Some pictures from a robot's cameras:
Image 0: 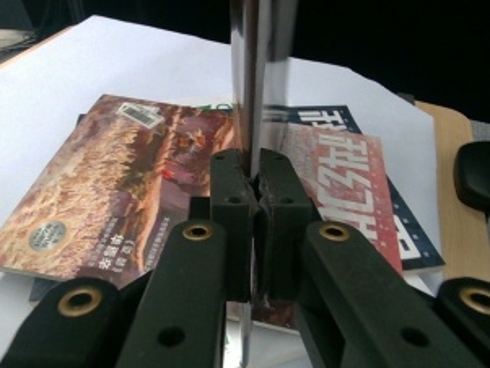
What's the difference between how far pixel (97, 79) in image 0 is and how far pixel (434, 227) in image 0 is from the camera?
approximately 11.7 cm
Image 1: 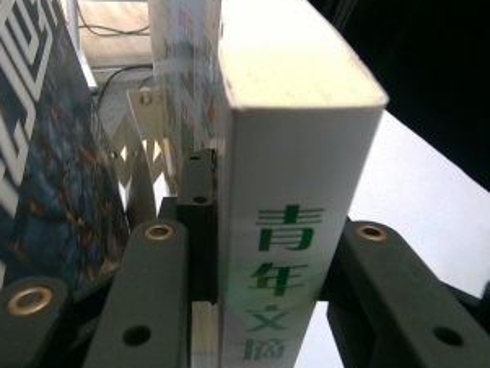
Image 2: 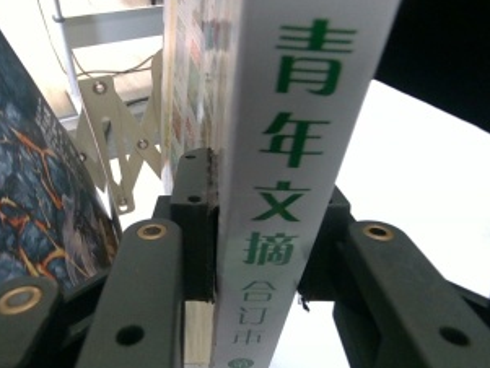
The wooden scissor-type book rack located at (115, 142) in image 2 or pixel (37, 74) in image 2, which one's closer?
the wooden scissor-type book rack located at (115, 142) in image 2
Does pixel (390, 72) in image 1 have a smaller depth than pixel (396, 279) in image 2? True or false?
false
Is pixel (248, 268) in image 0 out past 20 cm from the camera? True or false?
false
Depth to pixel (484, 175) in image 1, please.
approximately 118.2 cm
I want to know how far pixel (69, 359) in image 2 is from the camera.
approximately 5.8 cm
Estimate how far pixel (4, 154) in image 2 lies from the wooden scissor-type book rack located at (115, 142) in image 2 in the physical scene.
approximately 12.6 cm
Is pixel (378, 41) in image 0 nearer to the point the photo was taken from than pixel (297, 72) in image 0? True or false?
false
